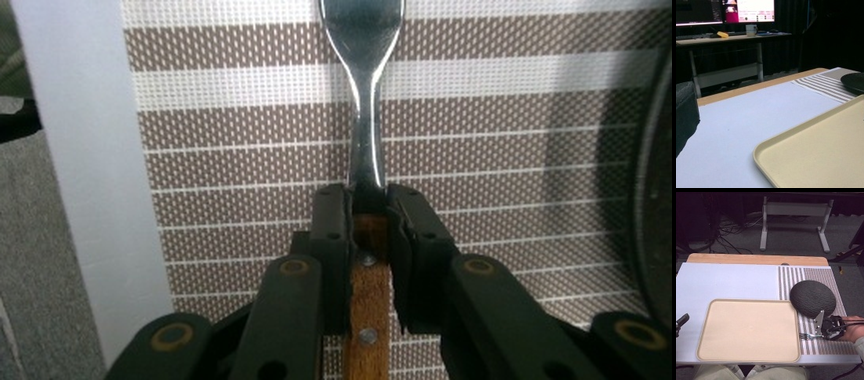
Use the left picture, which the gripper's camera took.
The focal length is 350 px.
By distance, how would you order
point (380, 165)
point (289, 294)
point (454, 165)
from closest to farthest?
point (289, 294), point (380, 165), point (454, 165)

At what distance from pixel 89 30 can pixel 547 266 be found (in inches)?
6.58

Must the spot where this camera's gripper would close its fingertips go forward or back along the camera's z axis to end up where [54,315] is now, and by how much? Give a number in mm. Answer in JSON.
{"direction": "forward", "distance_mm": 682}

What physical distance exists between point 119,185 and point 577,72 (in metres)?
0.15

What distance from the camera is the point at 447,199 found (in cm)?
11.6

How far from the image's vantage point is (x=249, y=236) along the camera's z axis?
4.56 inches

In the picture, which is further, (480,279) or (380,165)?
(380,165)

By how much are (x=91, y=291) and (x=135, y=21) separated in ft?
0.30

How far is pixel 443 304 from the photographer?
0.253 feet

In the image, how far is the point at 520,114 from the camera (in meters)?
0.11

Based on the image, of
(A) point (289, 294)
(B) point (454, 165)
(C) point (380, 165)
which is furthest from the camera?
(B) point (454, 165)

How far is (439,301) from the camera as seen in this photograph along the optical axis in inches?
3.05

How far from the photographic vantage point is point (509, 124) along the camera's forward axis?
11.0cm

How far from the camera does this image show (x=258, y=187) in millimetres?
111

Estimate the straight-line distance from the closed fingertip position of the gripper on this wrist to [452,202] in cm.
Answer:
3.2

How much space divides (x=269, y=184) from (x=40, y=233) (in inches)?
34.47

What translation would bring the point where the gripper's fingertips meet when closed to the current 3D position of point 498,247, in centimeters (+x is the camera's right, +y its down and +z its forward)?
(5.0, 1.2, 1.1)

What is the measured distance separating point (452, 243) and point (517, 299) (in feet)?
0.06

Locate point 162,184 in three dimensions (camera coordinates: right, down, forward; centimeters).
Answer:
(-5.5, -0.2, 10.9)

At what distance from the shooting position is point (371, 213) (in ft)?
0.30

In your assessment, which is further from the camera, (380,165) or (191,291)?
(191,291)

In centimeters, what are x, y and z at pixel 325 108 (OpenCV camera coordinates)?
(-0.3, -2.5, 10.5)

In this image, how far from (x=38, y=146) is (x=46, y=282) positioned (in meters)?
0.31

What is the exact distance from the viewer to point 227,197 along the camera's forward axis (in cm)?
11.1

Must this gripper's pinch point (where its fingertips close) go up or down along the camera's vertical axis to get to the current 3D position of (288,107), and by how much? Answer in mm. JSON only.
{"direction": "up", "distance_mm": 34}

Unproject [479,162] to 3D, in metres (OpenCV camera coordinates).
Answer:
(0.048, -0.009, 0.113)

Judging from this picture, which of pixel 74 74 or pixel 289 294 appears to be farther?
pixel 74 74
